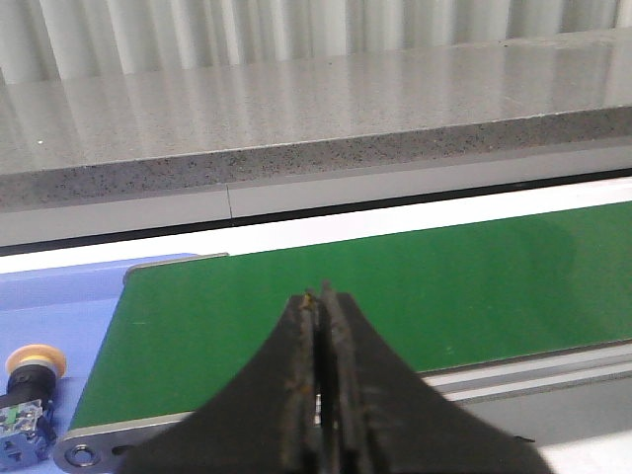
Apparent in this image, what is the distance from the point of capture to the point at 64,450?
0.769 ft

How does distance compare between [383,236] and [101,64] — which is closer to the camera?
[383,236]

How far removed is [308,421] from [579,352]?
24.8 centimetres

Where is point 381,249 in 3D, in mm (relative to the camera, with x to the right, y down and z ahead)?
(49, 24, 364)

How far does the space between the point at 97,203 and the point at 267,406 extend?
52.7 cm

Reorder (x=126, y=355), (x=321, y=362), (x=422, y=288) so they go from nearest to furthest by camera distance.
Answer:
1. (x=321, y=362)
2. (x=126, y=355)
3. (x=422, y=288)

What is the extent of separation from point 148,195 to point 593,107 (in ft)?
1.707

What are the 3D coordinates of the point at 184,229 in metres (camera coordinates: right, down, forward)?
(-0.154, 0.014, 0.567)

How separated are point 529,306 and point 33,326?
0.394 metres

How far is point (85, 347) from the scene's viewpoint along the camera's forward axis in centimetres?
39.3

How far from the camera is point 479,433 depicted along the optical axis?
59 mm

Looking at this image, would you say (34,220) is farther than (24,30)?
No

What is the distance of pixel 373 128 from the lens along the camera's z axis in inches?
22.13

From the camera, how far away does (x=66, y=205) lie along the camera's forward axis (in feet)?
1.740

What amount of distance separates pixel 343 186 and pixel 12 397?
0.373 meters

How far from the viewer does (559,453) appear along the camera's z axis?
0.286 meters

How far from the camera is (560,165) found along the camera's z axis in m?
0.597

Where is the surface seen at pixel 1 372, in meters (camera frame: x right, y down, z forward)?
(-0.242, 0.119, 0.376)

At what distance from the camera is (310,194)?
567 millimetres

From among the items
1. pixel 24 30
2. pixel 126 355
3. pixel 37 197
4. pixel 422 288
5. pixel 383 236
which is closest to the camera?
pixel 126 355

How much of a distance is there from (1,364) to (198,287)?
0.184 m

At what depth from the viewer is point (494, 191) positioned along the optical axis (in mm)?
600

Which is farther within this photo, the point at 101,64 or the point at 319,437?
the point at 101,64
